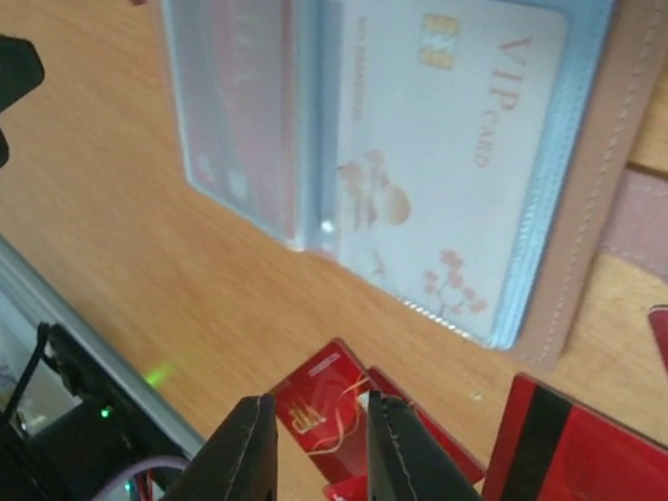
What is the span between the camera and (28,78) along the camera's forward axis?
20.1cm

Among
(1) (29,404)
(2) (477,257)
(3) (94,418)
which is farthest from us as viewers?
(1) (29,404)

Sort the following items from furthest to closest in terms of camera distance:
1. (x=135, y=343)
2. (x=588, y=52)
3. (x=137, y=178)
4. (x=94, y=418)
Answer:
(x=94, y=418) > (x=135, y=343) > (x=137, y=178) > (x=588, y=52)

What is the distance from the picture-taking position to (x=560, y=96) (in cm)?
11.2

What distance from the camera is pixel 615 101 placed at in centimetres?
11.4

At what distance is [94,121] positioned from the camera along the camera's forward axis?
0.881 ft

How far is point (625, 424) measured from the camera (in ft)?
0.50

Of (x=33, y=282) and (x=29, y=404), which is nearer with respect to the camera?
(x=33, y=282)

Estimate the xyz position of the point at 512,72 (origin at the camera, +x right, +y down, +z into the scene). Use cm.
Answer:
(3.7, -3.7, 11.5)

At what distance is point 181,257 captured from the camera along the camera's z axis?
0.27 meters

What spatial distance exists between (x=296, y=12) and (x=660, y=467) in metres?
0.15

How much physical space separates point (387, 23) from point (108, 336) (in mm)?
349

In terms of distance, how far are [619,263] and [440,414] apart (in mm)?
92

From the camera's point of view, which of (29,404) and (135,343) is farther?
(29,404)

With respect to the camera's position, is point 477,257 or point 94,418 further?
point 94,418

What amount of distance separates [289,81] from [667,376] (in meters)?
0.12

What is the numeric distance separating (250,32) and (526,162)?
0.08 meters

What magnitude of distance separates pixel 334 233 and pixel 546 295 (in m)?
0.06

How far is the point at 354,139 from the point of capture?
0.497ft

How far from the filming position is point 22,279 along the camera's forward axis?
1.576 ft

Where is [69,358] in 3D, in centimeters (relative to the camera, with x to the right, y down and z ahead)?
(-21.7, 8.8, 46.1)

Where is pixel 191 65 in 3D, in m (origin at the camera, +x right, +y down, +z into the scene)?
(-0.046, -0.060, 0.179)

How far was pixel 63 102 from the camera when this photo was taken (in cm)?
28.0
